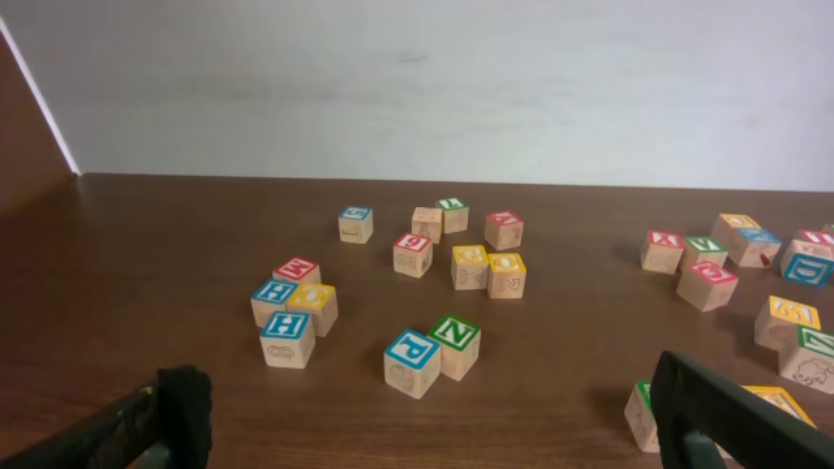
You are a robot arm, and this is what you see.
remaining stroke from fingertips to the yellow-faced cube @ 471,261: 26.8cm
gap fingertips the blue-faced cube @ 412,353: 20.0cm
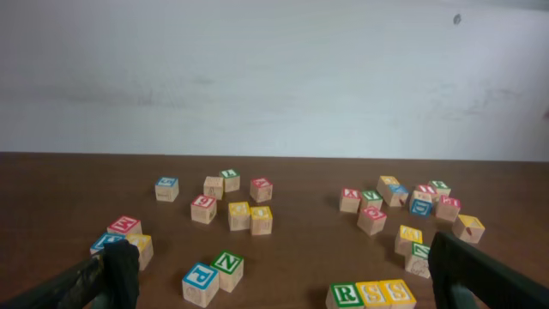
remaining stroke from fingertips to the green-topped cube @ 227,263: 16.9cm
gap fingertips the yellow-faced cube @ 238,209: 33.9cm
